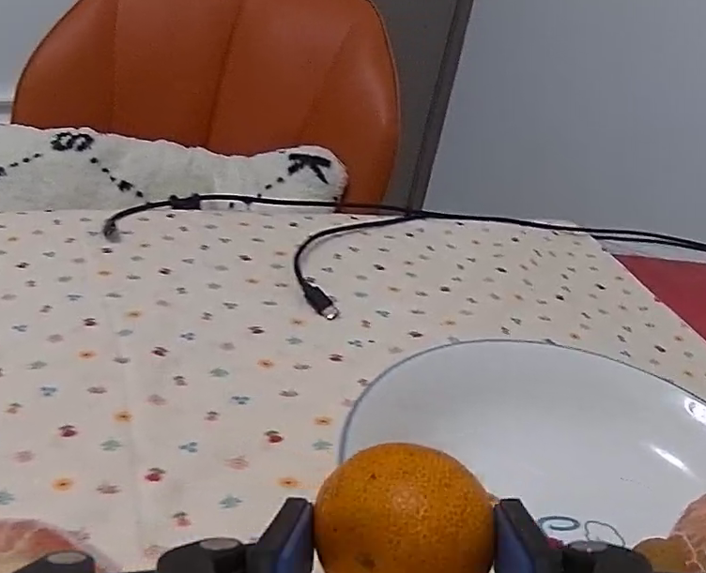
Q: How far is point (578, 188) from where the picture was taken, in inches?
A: ~52.6in
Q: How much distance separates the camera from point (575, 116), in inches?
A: ~53.0in
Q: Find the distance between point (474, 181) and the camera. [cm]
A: ~170.7cm
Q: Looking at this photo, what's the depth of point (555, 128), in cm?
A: ~141.0cm
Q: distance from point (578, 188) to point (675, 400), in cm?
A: ~109.8cm
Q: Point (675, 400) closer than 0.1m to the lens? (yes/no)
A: no
